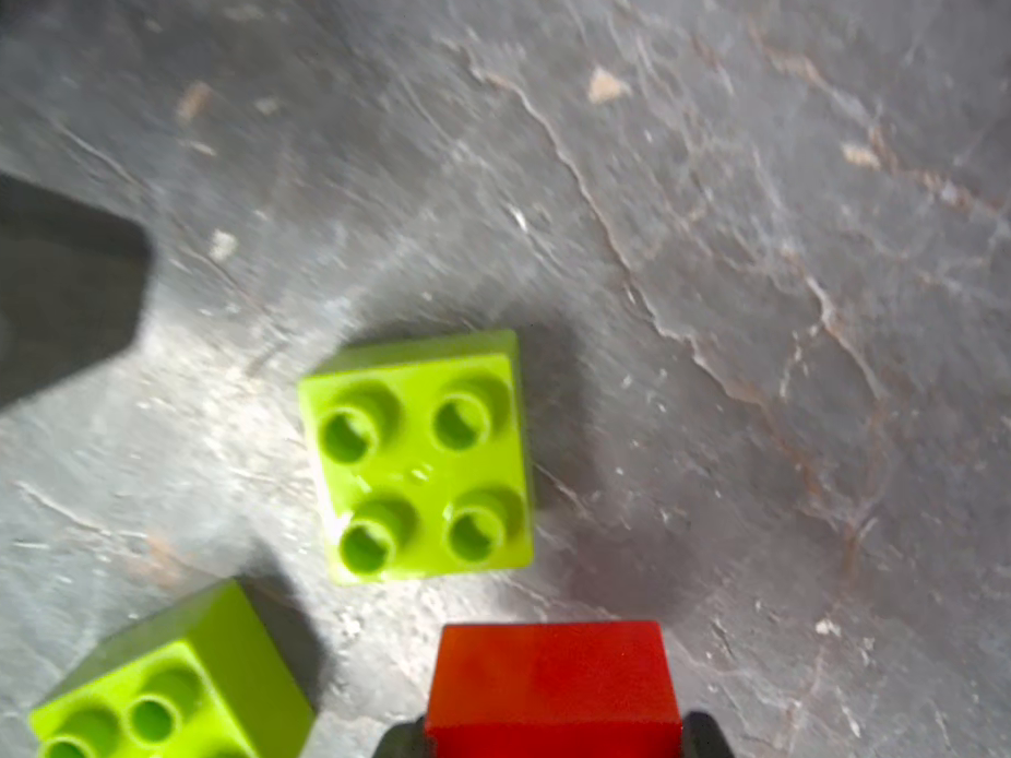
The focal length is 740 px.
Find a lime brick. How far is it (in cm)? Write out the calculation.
Position in the image: (420, 461)
Edge pixels: (318, 468), (525, 447)
Size in pixels = √((525 − 318)² + (468 − 447)²) = 208 px
Actual size ≈ 3.1 cm
Distance = focal length × actual size ÷ size in pixels = 740 × 3.1 ÷ 208 = 11.0 cm
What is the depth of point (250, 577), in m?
0.136
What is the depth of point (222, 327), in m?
0.126
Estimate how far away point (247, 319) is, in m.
0.126
